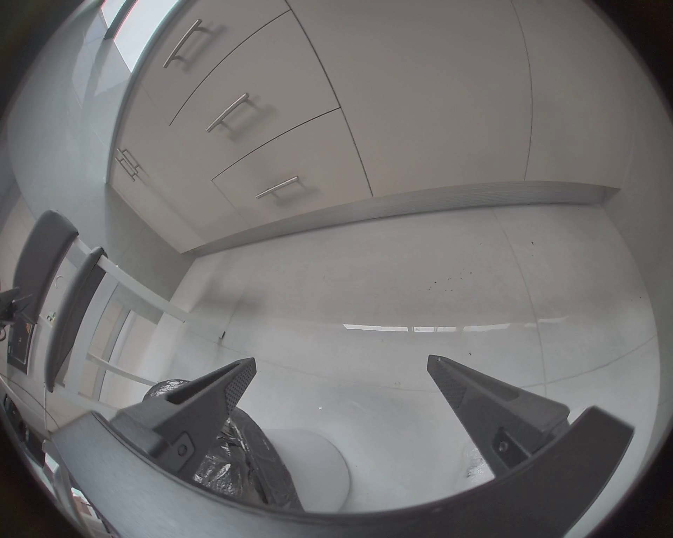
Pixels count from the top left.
Which sits in front relative to the camera, pixel (174, 207) or pixel (402, 252)? Format: JSON

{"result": "pixel (402, 252)"}

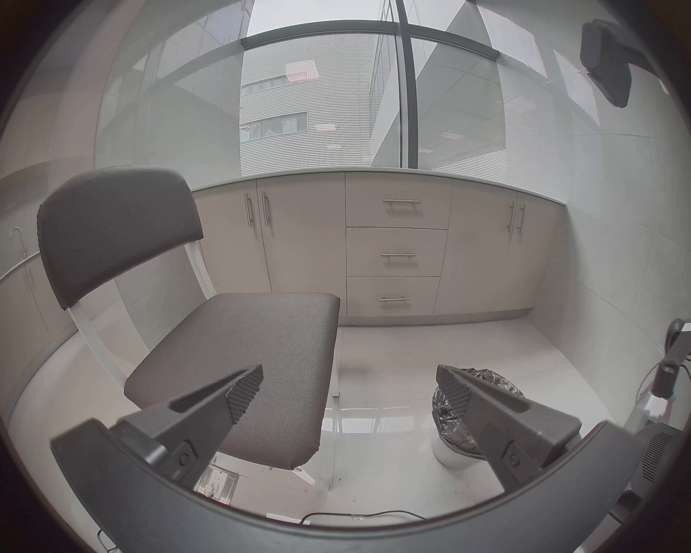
Which sits in front relative to the camera, pixel (346, 122) or pixel (209, 245)? Format: JSON

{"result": "pixel (209, 245)"}

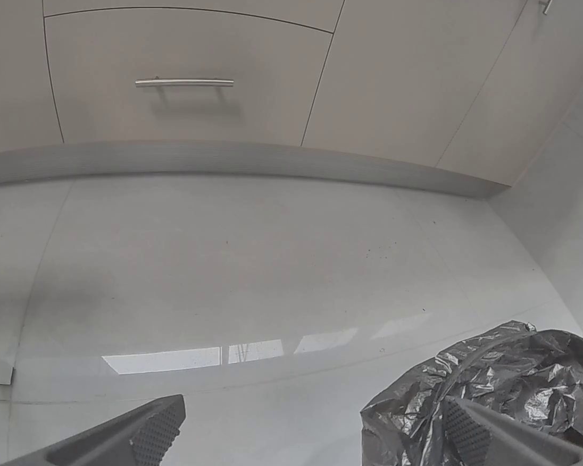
Which sits in front relative to the camera, pixel (167, 209) or pixel (508, 165)? Format: JSON

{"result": "pixel (167, 209)"}

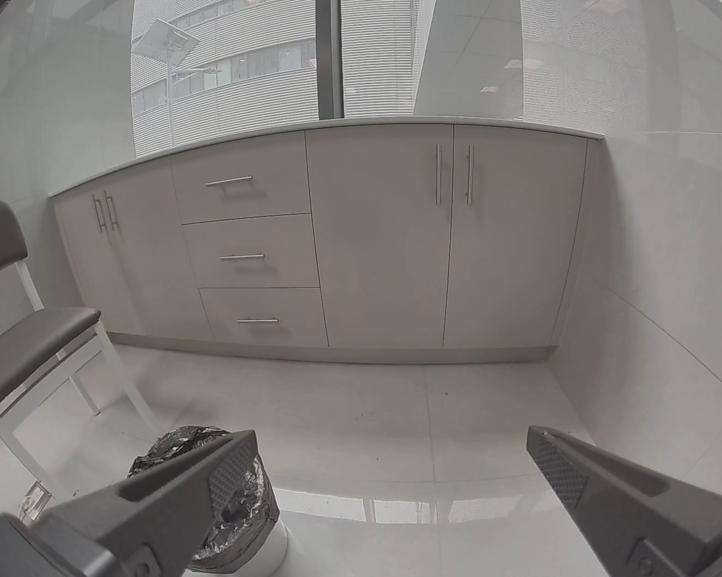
Which sits in front relative to the camera, pixel (481, 141) or pixel (213, 410)? Format: JSON

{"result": "pixel (481, 141)"}

